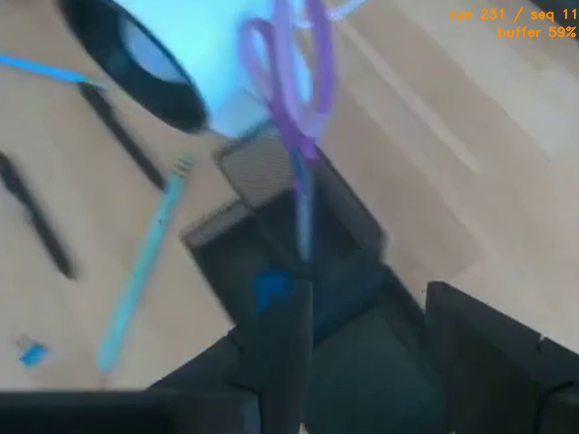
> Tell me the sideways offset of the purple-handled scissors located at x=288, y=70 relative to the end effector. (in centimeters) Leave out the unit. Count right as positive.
-4
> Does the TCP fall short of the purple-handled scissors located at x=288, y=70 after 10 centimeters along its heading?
yep
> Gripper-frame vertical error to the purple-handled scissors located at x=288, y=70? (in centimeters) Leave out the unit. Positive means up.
5
